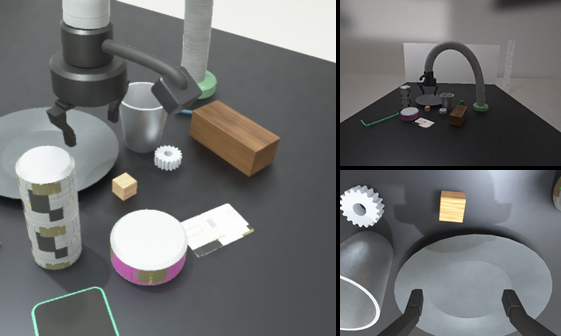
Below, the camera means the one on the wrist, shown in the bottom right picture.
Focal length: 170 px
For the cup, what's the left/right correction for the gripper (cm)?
left: 8 cm
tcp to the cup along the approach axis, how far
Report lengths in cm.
1 cm
